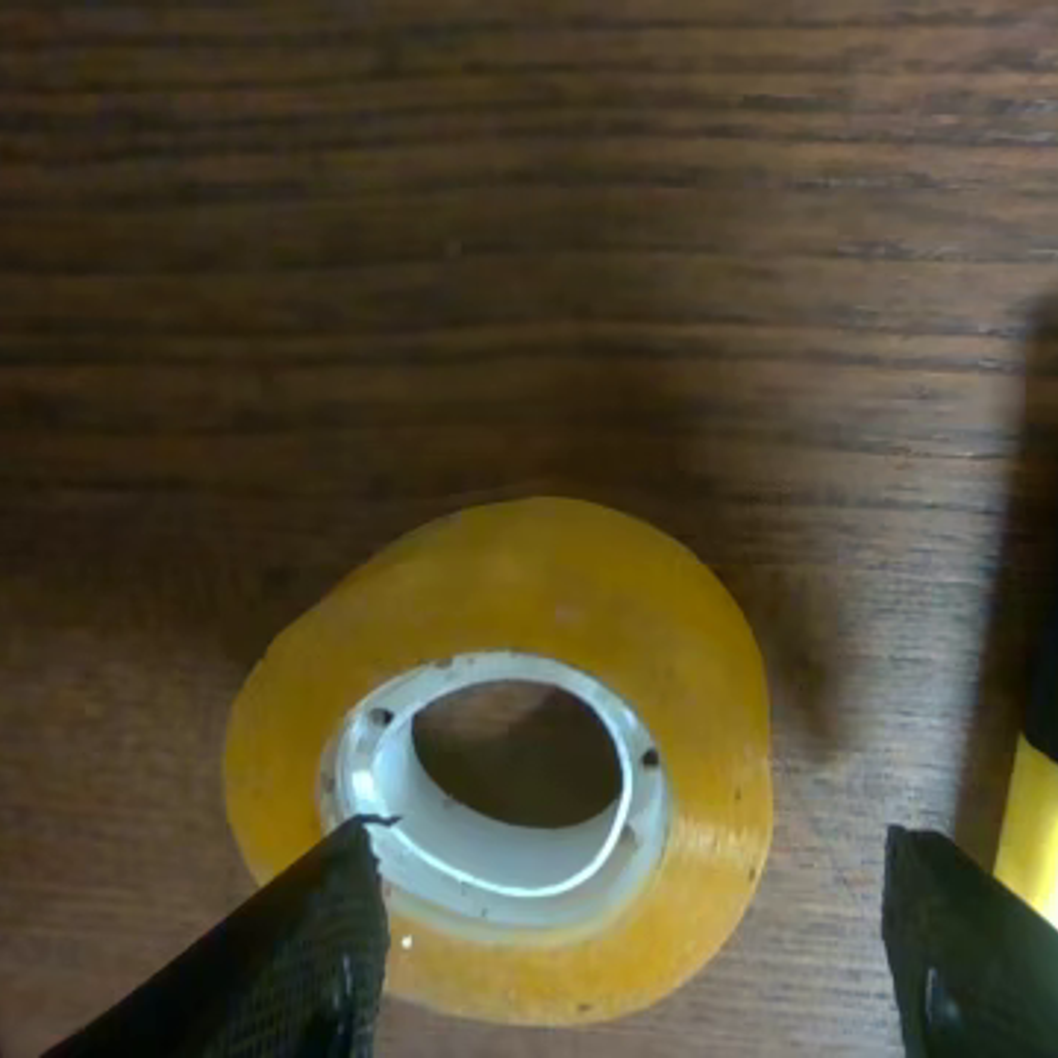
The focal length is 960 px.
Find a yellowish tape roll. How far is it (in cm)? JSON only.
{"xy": [553, 924], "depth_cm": 10.0}
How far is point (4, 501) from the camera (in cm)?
11.2
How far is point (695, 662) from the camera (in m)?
0.091
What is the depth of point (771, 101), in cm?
9.0
